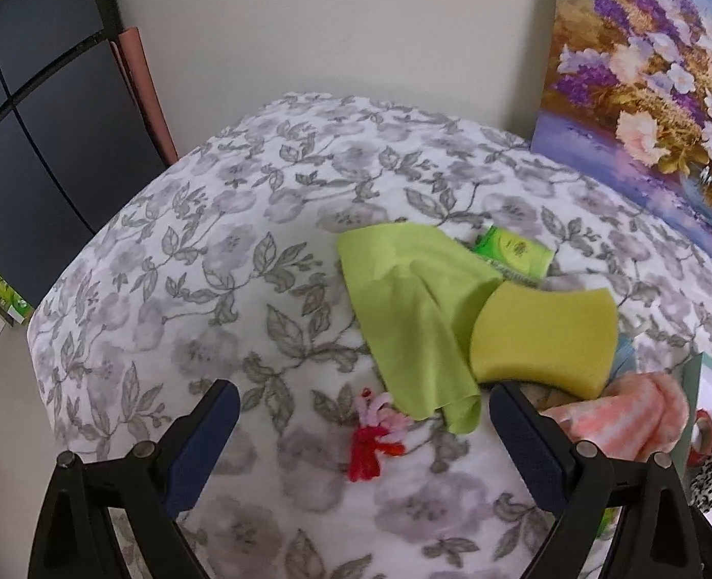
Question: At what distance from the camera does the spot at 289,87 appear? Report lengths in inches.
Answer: The depth is 24.2 in.

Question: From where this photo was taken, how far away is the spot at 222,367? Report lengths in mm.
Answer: Around 235 mm.

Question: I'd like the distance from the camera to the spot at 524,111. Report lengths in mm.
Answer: 390 mm from the camera.

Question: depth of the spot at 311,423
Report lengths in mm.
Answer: That's 205 mm.

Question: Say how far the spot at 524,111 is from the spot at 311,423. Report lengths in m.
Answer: Best guess: 0.517 m.

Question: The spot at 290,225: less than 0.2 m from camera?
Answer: No.

